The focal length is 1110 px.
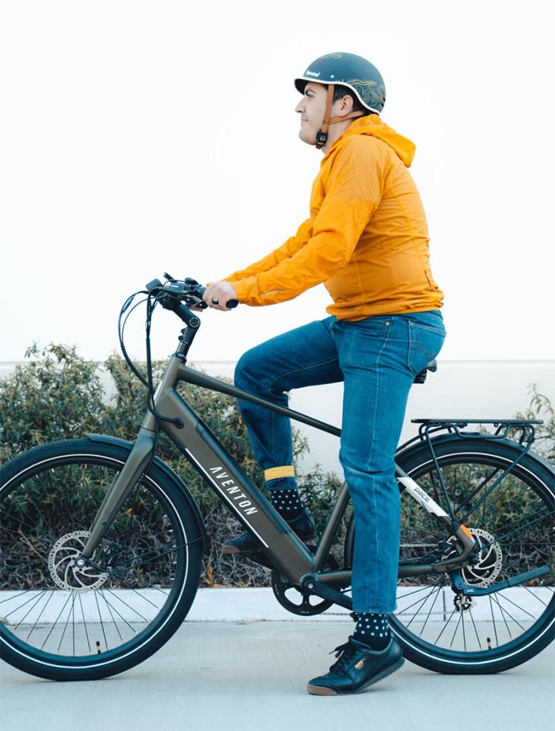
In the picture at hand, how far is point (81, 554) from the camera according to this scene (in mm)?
3742

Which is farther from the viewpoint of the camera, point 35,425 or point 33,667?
point 35,425

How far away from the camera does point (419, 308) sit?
147 inches

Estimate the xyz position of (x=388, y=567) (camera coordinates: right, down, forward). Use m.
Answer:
(0.37, 0.67, 3.70)

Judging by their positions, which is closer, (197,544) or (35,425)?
(197,544)

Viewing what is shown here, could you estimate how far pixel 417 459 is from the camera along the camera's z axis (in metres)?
3.96

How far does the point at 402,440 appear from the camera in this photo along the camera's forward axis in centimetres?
621

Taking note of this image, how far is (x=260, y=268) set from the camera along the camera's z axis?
4031 mm

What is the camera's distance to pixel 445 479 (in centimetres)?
410

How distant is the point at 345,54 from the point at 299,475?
8.86ft

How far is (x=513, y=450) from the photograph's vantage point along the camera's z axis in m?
3.99

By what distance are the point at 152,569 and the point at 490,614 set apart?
1.60 m

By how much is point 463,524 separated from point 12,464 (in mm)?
1599

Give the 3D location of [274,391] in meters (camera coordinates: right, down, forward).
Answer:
(-0.01, 0.09, 3.91)

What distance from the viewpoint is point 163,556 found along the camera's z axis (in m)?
5.29

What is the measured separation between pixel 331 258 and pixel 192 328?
0.59 meters

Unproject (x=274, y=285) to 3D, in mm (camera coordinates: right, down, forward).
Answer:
(-11, -254, 3506)

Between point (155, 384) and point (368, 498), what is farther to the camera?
point (155, 384)

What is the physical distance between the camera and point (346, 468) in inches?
147

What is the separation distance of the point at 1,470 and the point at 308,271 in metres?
1.25

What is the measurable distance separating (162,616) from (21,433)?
74.8 inches
